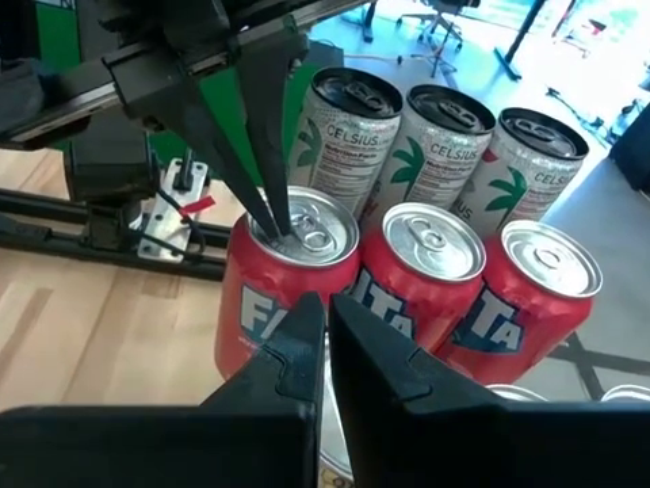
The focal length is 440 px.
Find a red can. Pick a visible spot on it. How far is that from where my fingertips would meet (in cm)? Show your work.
Where the fingertips would meet: at (335, 313), depth ≈ 10.9 cm
Red can: at (293, 265), depth ≈ 19.3 cm
Forward = object depth − fingertip depth = 19.3 − 10.9 = 8.4 cm
Right of the fingertips ≈ -1.0 cm
Down from the fingertips ≈ -0.7 cm
Distance = √(forward² + right² + down²) = √(8.4² + (-1.0)² + (-0.7)²) = 8.5 cm
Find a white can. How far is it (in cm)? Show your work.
Pixel: (447, 122)
Edges: (388, 152), (466, 181)
Size in pixels = √((466 − 388)² + (181 − 152)²) = 83 px
Physical size ≈ 5.0 cm
Depth = focal length × physical size ÷ size in pixels = 440 × 5.0 ÷ 83 = 26.5 cm
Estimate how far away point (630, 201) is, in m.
2.689
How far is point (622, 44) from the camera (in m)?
3.800
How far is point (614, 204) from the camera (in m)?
2.623
